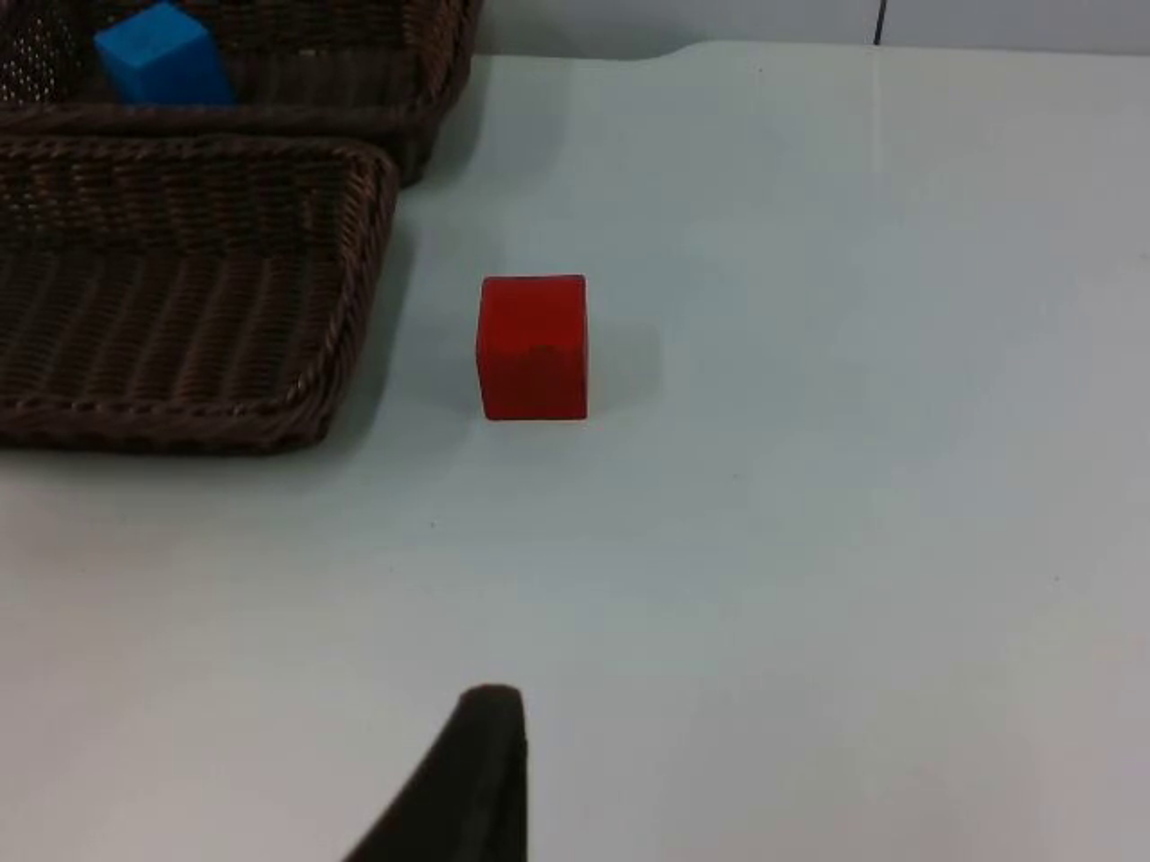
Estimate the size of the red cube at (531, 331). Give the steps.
Real size ~ 6.6 cm
Endpoints: (531, 277), (531, 419)
Apparent size = 419 - 277 = 142 px
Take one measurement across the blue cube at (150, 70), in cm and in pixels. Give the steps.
Real size ~ 6.0 cm
Endpoints: (115, 84), (214, 46)
Apparent size = sqrt((214 - 115)**2 + (84 - 46)**2) = 106 px
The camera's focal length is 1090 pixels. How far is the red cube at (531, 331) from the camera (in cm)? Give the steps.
Depth = focal length * real size / apparent size = 1090 * 6.6 / 142 = 50.7 cm
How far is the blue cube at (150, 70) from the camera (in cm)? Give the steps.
Depth = focal length * real size / apparent size = 1090 * 6.0 / 106 = 61.7 cm
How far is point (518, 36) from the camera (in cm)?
74.4
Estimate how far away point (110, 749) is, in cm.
42.0
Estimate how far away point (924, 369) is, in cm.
53.2
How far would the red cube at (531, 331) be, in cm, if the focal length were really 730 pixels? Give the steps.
Depth = focal length * real size / apparent size = 730 * 6.6 / 142 = 33.9 cm
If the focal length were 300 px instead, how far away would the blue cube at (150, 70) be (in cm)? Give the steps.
Depth = focal length * real size / apparent size = 300 * 6.0 / 106 = 17.0 cm
